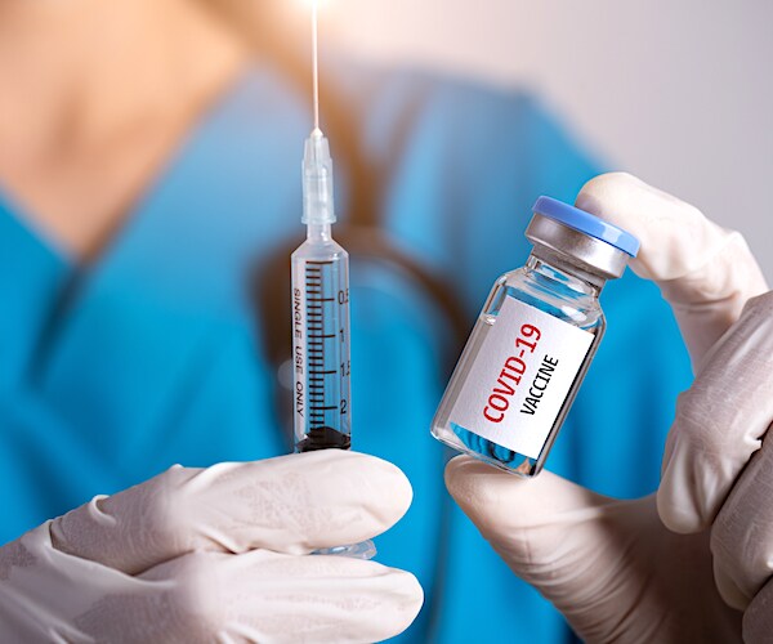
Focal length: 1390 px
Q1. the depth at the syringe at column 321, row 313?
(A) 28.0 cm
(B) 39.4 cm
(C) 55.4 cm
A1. (A) 28.0 cm

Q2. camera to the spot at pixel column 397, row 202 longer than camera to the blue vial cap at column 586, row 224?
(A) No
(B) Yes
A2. (B) Yes

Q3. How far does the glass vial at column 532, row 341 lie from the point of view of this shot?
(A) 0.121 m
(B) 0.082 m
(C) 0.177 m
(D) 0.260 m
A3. (D) 0.260 m

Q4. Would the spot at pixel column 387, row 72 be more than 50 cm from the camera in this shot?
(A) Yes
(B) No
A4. (B) No

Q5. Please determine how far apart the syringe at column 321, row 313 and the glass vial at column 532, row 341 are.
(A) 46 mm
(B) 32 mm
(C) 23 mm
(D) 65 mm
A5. (A) 46 mm

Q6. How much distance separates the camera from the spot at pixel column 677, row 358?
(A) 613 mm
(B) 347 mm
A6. (B) 347 mm

